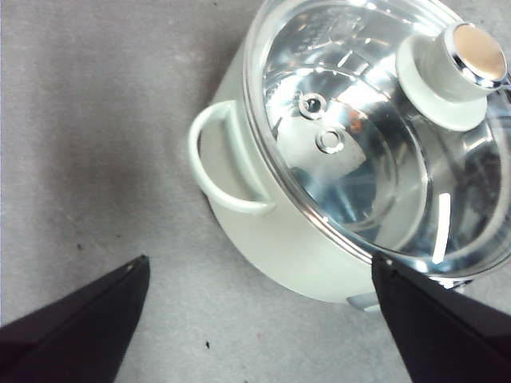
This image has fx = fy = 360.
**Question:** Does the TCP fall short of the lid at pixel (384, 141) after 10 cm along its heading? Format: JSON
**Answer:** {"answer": true}

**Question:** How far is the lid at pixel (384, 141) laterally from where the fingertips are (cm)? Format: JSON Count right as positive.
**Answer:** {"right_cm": 12.6}

